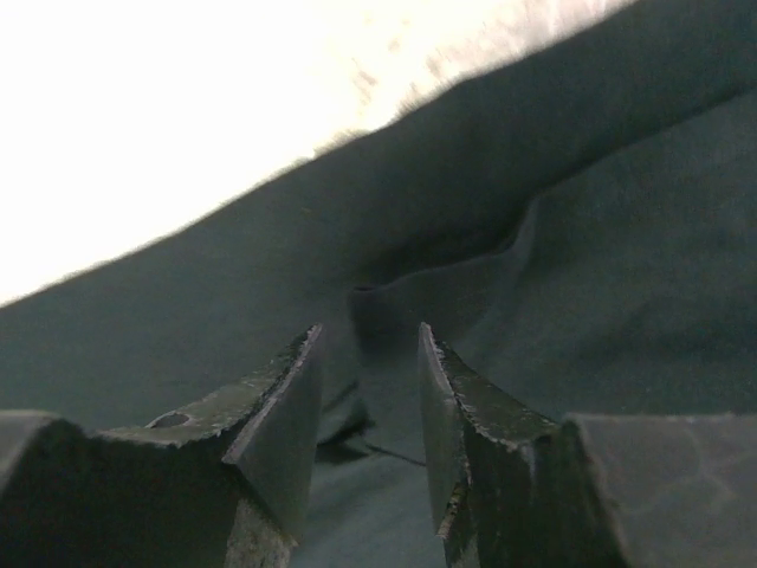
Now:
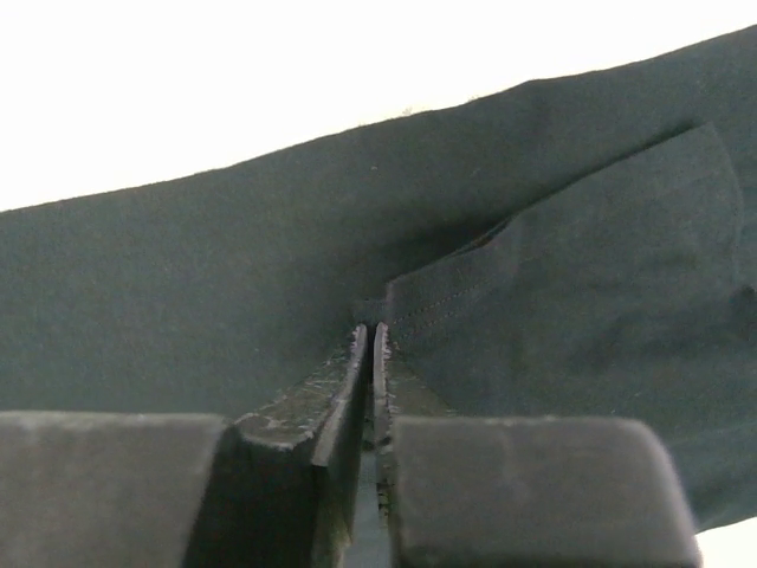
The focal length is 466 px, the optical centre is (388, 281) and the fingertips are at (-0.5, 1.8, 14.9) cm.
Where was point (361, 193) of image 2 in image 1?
[299, 235]
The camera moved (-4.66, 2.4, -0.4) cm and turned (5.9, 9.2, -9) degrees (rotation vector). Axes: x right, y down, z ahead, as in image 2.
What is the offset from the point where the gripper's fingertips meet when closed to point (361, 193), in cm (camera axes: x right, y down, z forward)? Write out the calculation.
Match in image 1: (299, 235)
Lens distortion: small
With the camera's turn undone = (299, 235) rotated by (-5.9, -9.2, 9) degrees = (224, 262)
Parallax in x = 224 - 361 = -137 px
Pixels from centre = 224 - 388 = -164 px
Depth = (focal length * move right - pixels from centre * move ahead) / parallax = (466 * (-4.66) - (-164) * (-0.4)) / (-137) = (-2171.56 - 65.6) / (-137) = -2237.16 / (-137) = 16.3 cm
Right of the camera = (x - centre x) * depth / focal length = (361 - 388) * 16.3 / 466 = -0.9 cm
Down from the camera = (y - centre y) * depth / focal length = (193 - 281) * 16.3 / 466 = -3.1 cm
Offset = (right, down, depth) - fingertips = (-0.9, -3.1, 16.3) - (-0.5, 1.8, 14.9) = (-0.4, -4.9, 1.4) cm
Would the fingertips close on that exact spot? no
